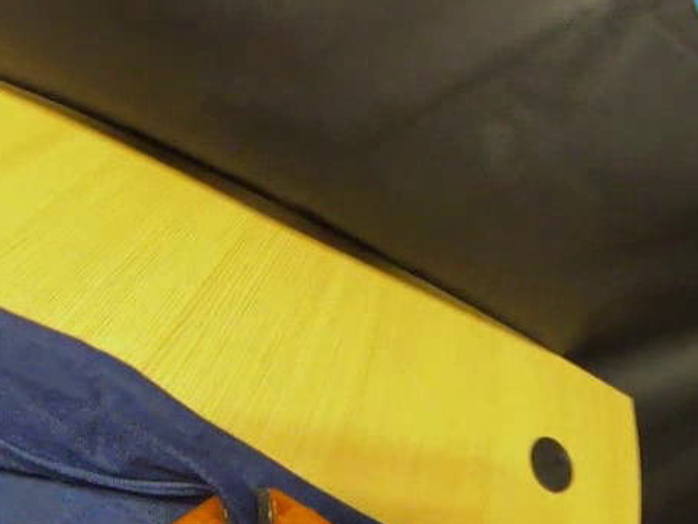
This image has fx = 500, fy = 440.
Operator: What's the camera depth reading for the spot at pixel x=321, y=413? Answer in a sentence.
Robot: I'd say 0.296 m.
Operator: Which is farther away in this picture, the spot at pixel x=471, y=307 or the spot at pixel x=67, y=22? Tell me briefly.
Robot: The spot at pixel x=471, y=307, by depth.
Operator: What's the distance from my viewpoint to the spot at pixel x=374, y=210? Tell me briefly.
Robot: Depth: 0.391 m.
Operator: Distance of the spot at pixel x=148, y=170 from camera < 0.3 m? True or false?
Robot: false
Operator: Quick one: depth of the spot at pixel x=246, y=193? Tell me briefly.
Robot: Around 0.421 m.
